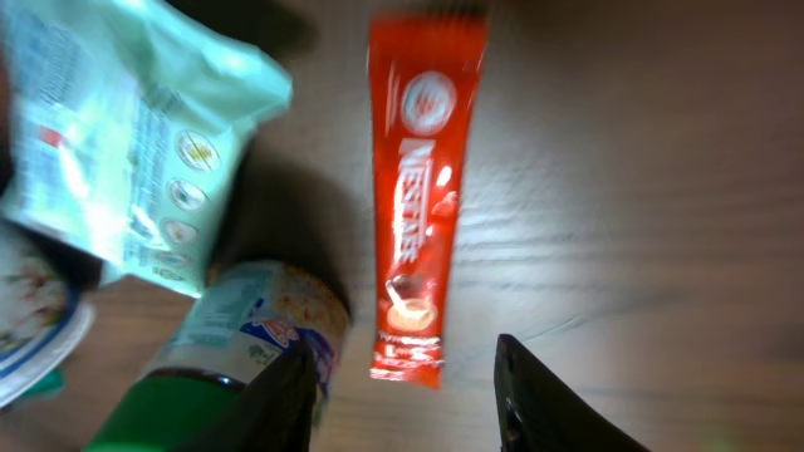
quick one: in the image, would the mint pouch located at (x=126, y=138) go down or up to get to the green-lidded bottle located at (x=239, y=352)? down
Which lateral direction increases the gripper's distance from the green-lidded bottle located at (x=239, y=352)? right
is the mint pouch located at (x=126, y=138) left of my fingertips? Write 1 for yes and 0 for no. 1
